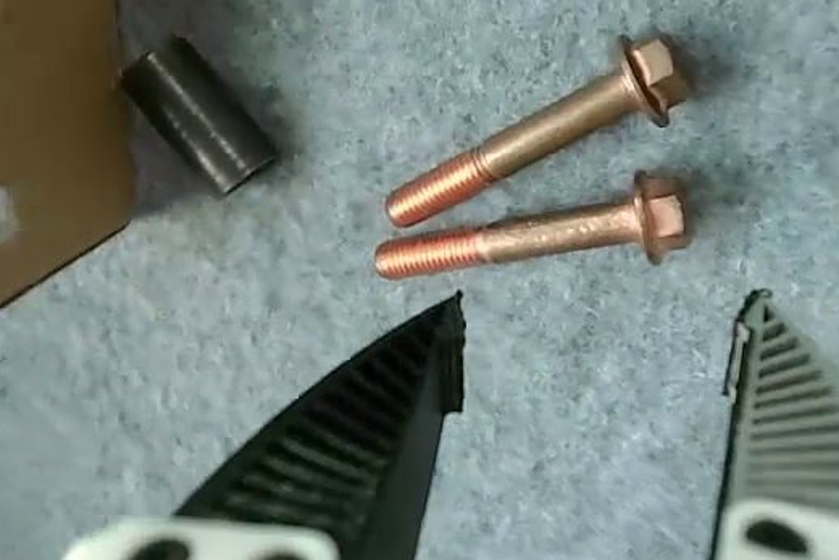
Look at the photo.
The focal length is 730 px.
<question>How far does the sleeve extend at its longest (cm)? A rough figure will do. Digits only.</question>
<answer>3</answer>
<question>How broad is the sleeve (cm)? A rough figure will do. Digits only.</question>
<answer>2</answer>
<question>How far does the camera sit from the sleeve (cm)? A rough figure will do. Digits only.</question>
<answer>16</answer>
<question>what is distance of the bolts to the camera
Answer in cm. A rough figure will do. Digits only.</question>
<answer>16</answer>
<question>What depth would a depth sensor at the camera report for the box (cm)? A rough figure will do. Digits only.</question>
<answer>15</answer>
